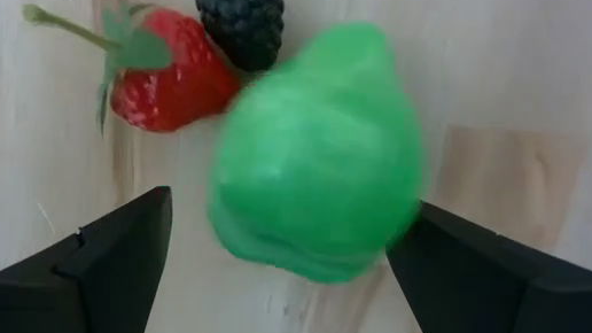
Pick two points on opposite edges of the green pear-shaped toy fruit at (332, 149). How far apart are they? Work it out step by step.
True size ≈ 4.4 cm
Edges: (226, 123), (422, 172)
Apparent size = √((422 − 226)² + (172 − 123)²) = 202 px
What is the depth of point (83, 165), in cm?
11.9
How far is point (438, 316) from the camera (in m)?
0.08
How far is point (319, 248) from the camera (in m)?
0.08
